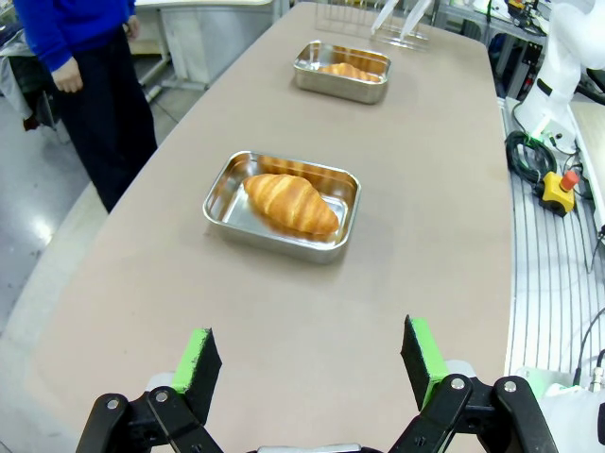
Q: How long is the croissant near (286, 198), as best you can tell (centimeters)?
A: about 14.0 centimeters
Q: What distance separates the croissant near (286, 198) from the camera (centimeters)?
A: about 43.6 centimeters
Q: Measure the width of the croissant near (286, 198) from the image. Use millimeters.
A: about 68 millimeters
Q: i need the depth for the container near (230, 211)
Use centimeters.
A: about 47.5 centimeters
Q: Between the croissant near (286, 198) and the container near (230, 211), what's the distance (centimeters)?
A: about 9.2 centimeters
